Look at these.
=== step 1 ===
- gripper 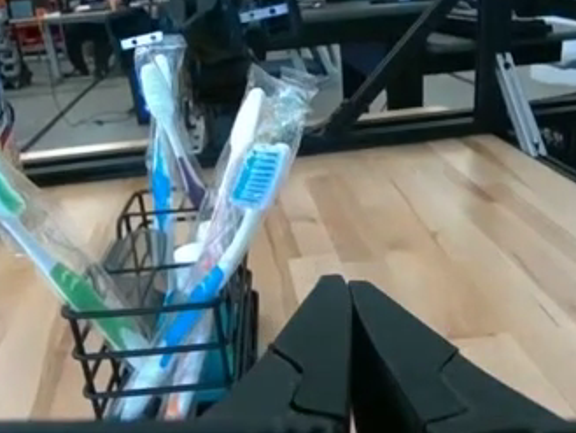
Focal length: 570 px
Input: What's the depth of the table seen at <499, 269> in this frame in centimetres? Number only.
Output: 46.5
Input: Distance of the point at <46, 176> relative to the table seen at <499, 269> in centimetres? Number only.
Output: 59.5
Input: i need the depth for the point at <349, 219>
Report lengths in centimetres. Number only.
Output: 57.8
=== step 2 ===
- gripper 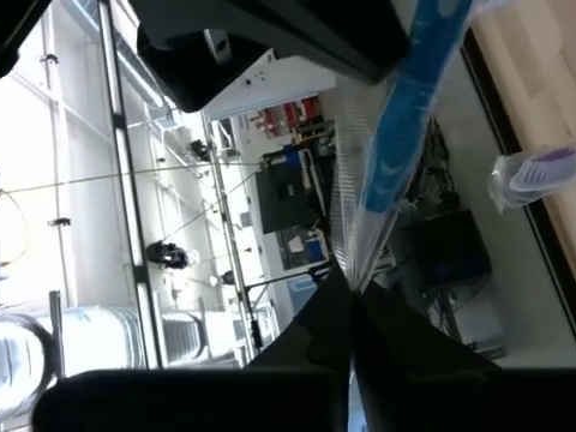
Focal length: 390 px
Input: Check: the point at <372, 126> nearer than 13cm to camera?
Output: yes
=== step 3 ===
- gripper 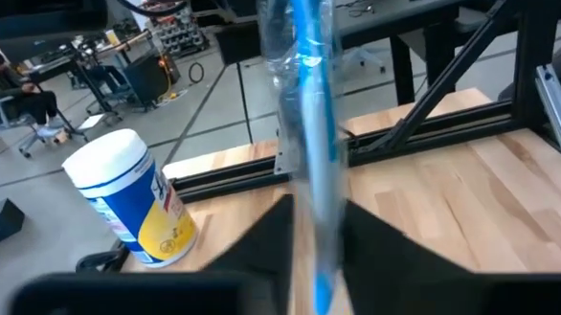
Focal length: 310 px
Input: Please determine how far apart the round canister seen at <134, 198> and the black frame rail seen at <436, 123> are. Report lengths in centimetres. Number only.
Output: 57.5
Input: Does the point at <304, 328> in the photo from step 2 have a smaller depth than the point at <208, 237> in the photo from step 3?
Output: yes
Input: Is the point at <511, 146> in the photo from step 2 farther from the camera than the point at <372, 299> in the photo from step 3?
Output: yes
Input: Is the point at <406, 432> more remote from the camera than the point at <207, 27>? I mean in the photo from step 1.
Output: no
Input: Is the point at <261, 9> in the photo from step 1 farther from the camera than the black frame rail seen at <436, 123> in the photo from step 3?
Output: no
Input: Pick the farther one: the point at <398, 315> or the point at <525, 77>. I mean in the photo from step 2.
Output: point at <525, 77>
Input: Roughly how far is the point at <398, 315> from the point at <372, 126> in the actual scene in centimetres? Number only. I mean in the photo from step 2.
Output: 5.0
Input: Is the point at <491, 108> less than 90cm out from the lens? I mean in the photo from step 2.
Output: yes
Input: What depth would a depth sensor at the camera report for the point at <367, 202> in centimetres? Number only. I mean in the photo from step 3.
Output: 53.5
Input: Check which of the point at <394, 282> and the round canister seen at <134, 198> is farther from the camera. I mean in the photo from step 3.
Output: round canister seen at <134, 198>
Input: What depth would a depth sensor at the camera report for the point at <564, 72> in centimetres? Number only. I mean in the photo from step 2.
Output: 40.5
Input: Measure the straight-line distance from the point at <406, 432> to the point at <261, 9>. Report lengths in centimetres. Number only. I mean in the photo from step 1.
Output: 52.1
